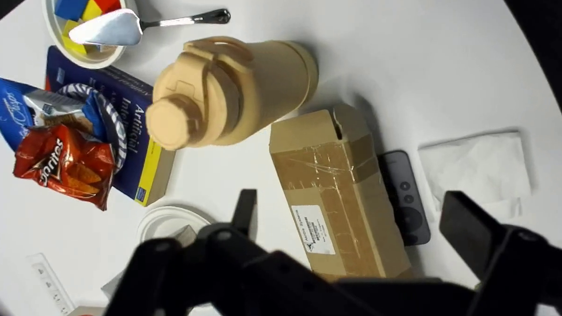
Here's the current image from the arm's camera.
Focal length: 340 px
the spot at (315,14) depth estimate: 44.3 centimeters
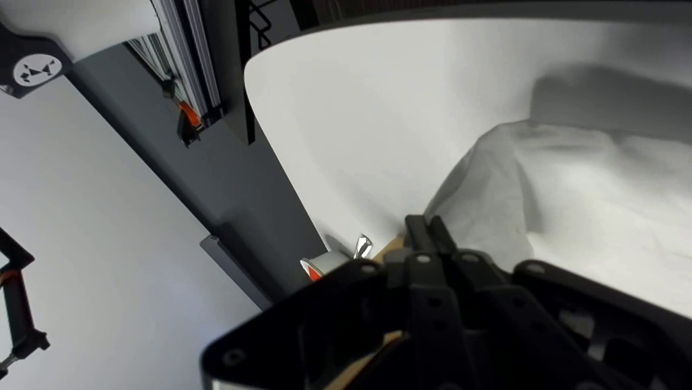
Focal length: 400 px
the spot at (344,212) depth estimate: 48.8 centimeters
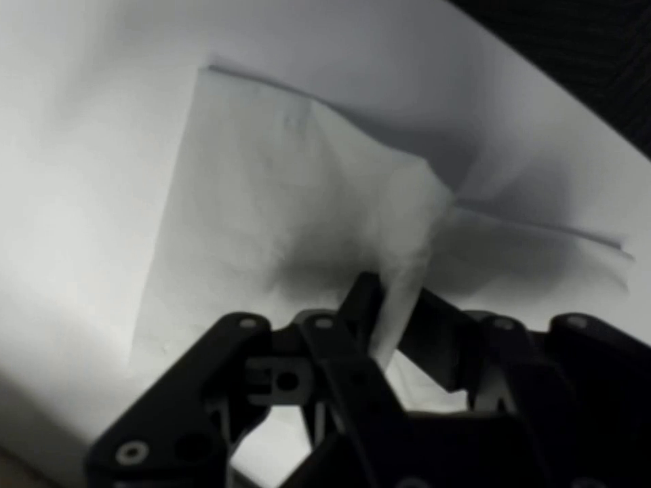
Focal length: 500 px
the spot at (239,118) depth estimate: 14.7 centimeters
